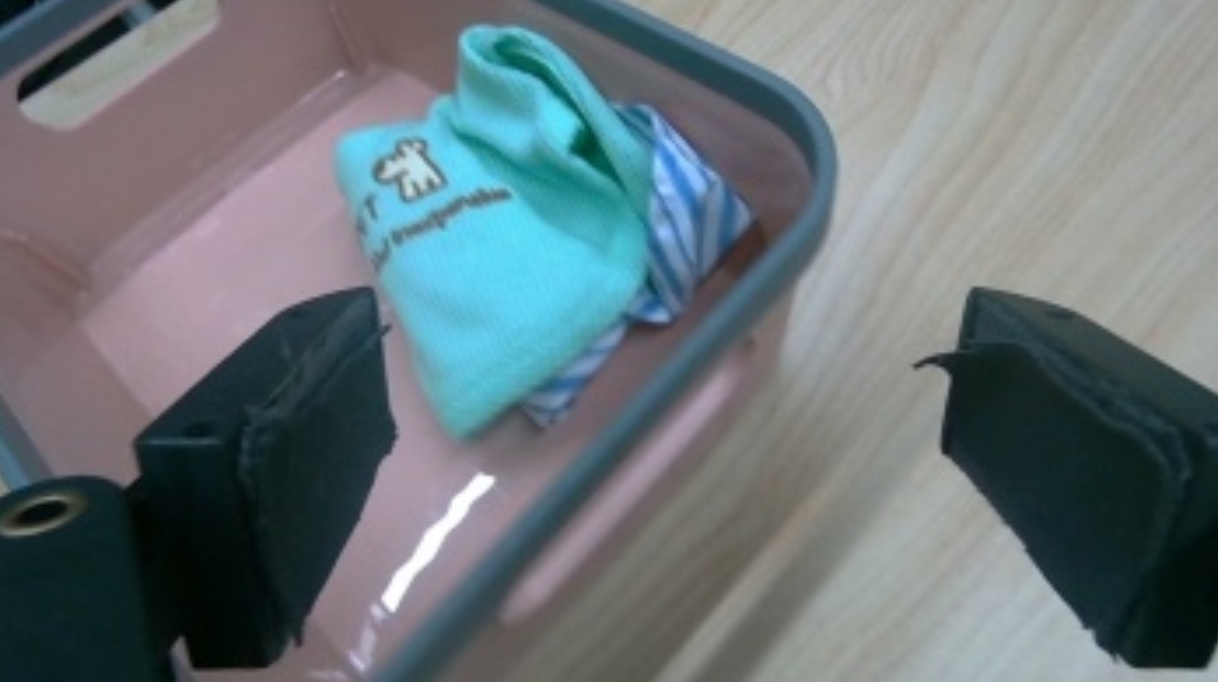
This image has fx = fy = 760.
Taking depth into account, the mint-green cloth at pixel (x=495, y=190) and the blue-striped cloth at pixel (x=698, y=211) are 67mm apart.
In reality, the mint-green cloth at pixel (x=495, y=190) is 91mm wide.
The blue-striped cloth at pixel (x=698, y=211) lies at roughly 230mm from the camera.
